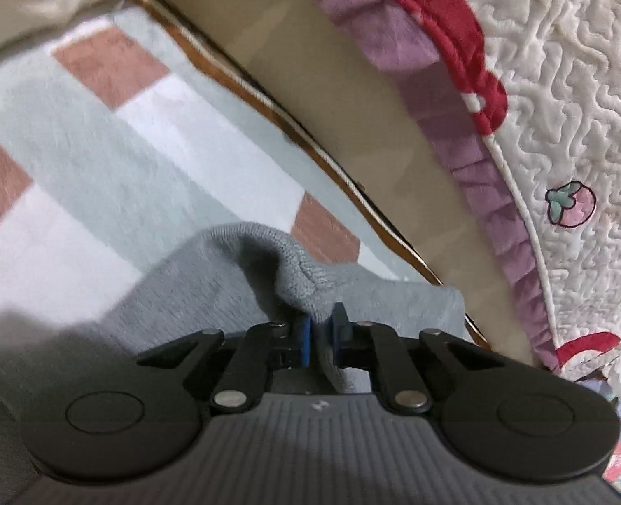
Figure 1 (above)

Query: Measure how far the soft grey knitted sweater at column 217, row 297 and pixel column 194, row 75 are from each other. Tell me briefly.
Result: ~0.168m
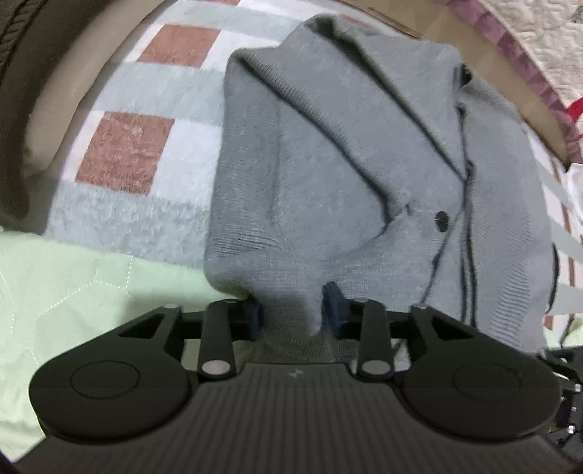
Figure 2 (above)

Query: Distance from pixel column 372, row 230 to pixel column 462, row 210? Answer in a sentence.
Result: I get 0.122m.
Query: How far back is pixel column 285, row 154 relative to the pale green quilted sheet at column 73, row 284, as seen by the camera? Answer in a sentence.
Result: My estimate is 0.074m.
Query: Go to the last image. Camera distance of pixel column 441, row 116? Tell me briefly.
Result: Close to 0.264m.
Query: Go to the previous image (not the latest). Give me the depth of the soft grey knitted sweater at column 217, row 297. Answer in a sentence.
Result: It's about 0.130m away.
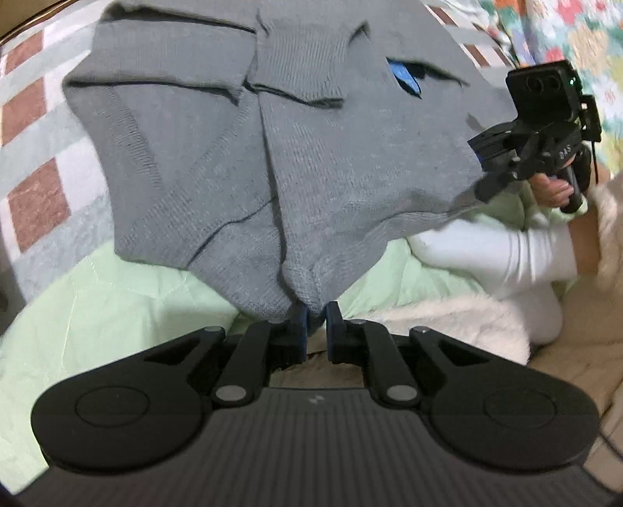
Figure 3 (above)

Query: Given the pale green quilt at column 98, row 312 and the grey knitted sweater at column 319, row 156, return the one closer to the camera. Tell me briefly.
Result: the pale green quilt
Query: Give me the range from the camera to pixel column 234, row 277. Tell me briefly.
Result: Estimated at 0.200m.
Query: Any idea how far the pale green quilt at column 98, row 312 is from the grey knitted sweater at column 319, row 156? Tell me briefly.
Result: Looks like 0.209m.
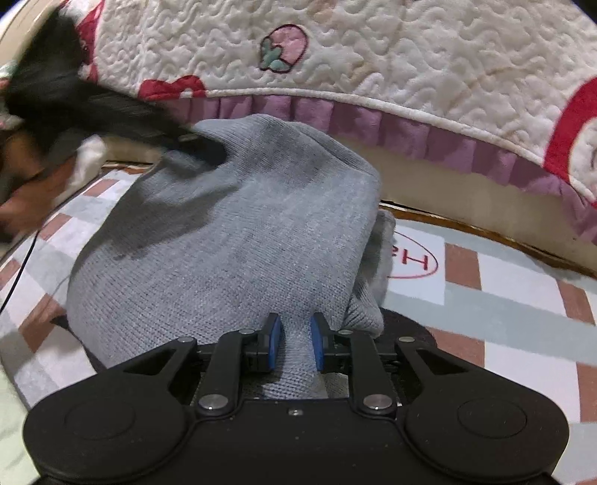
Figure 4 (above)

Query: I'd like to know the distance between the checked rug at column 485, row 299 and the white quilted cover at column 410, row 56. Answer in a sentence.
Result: That's roughly 0.271m.
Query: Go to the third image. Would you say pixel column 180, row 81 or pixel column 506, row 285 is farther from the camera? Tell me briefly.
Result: Looks like pixel column 506, row 285.
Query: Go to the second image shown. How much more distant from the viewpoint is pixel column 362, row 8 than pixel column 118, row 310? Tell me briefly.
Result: Close to 0.182m.
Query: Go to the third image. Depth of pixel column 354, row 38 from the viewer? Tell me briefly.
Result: Close to 0.287m.
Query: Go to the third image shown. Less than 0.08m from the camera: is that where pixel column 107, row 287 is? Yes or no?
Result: no
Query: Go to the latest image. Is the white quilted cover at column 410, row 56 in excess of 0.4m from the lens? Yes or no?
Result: no
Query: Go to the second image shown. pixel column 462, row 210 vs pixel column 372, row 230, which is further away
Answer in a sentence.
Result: Pixel column 462, row 210 is further.
